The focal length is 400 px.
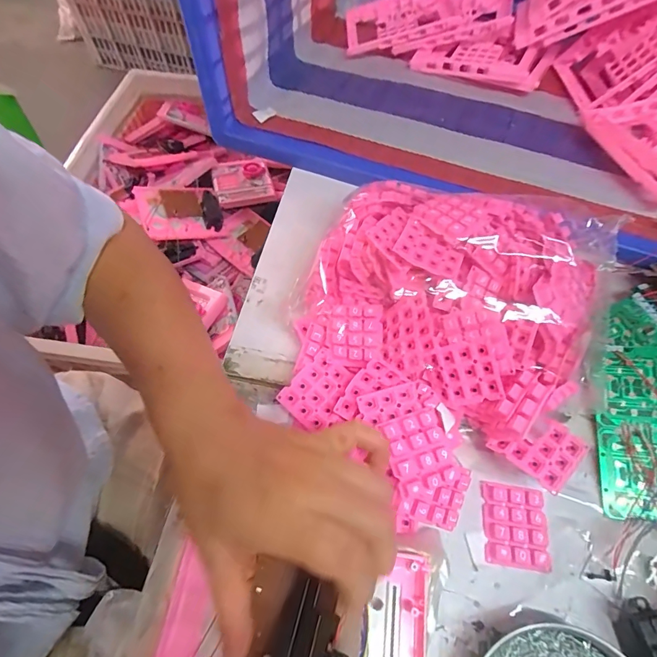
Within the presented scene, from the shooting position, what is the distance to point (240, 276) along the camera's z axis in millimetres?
856

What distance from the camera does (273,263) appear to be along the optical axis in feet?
1.42

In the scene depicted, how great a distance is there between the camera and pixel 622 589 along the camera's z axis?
29.7cm

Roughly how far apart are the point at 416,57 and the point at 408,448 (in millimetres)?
583

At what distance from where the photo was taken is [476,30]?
565 mm

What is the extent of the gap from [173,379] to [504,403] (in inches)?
9.59

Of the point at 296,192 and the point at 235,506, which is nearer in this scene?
the point at 235,506

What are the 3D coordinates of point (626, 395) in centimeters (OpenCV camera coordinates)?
(26.0, 5.8, 34.8)

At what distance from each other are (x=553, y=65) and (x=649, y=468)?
0.58m

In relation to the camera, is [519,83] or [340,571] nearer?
[340,571]

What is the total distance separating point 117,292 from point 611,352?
0.43 metres

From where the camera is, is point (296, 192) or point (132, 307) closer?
point (132, 307)

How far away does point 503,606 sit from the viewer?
0.965ft

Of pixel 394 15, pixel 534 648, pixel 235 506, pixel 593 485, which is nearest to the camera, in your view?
pixel 235 506

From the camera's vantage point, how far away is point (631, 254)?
1.423ft

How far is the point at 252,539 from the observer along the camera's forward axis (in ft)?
0.65

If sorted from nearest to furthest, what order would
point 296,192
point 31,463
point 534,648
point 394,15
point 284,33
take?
point 31,463 < point 534,648 < point 296,192 < point 284,33 < point 394,15

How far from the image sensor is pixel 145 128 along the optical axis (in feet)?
3.38

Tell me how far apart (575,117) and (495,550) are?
0.56 m

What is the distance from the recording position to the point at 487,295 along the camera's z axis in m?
0.35

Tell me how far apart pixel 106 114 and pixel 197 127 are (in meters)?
0.26

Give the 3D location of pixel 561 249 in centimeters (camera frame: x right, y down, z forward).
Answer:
(19.5, -6.6, 33.3)

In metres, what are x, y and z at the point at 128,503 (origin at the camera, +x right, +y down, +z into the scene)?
(-0.184, 0.162, 0.368)
